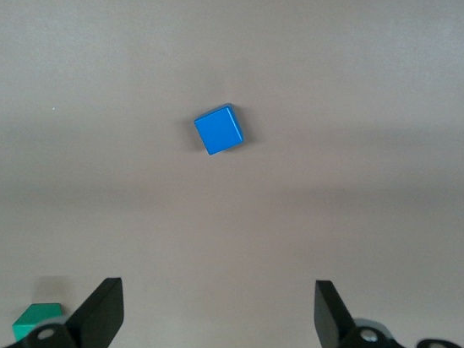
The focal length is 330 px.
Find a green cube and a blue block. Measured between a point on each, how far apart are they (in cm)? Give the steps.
Green cube: pixel (40, 312), depth: about 53.0 cm
Blue block: pixel (218, 126), depth: about 41.8 cm
Difference across the image: about 41.8 cm
Depth difference = 53.0 - 41.8 = 11.2 cm
Total distance = sqrt(difference across the image^2 + depth difference^2) = sqrt(41.8^2 + 11.2^2) = 43.3 cm
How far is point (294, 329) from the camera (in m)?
0.566
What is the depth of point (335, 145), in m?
0.474
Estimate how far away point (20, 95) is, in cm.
45.1
